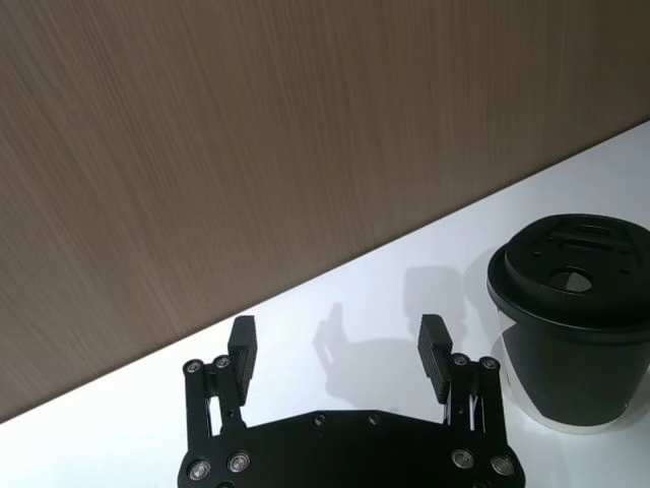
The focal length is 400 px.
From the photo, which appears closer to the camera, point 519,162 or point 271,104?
point 271,104

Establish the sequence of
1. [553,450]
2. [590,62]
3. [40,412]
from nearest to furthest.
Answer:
[553,450]
[40,412]
[590,62]

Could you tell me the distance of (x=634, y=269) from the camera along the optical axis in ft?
0.611

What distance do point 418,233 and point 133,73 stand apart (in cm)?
32.7

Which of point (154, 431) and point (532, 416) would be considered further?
point (154, 431)

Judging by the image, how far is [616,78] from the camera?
54.5cm

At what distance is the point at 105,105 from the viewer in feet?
0.950

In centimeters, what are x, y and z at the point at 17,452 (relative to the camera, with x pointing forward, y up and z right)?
(30.9, -16.1, -23.9)

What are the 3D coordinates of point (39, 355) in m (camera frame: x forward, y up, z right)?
(0.333, -0.092, -0.240)

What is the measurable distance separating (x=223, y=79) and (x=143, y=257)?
16.4cm

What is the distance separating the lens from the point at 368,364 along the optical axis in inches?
12.35

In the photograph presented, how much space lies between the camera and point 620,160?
51.8cm

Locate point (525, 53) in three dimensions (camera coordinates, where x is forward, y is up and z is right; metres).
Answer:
(0.454, 0.221, 0.231)

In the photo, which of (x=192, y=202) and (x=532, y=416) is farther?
(x=192, y=202)

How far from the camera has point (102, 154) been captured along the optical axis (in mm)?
300

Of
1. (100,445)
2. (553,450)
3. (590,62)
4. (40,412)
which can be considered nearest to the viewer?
(553,450)

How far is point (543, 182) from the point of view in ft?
1.672

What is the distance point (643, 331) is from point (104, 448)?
1.137ft

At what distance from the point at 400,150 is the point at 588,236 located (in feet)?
0.789

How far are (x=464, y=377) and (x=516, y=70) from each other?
1.425 feet

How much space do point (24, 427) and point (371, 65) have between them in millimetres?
437

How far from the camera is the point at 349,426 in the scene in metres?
0.118

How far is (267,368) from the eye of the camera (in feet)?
1.093
